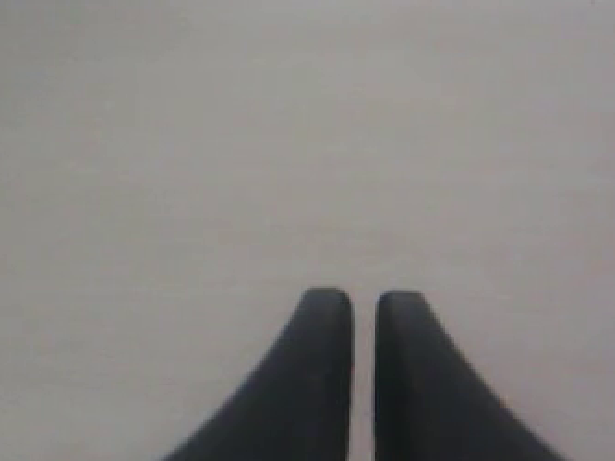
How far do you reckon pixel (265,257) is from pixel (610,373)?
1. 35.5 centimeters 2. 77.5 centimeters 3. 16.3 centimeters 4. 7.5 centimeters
3

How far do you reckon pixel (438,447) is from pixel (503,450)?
0.6 centimeters

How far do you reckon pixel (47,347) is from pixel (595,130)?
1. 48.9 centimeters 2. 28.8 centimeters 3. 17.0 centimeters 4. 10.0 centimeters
2

